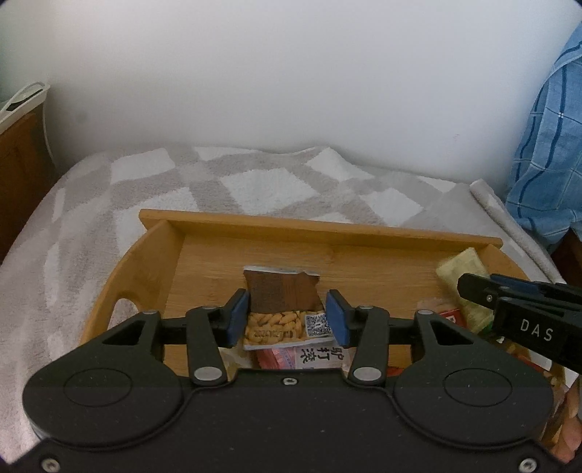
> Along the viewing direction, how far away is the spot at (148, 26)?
I'd say 24.8 cm.
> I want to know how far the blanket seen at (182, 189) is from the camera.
That's 28.3 cm.
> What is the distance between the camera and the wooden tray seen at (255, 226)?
I'd say 21.6 cm.
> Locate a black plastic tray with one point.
This image doesn't seem to have a black plastic tray in it.
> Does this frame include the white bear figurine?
No
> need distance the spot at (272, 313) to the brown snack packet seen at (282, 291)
I get 1.4 cm.
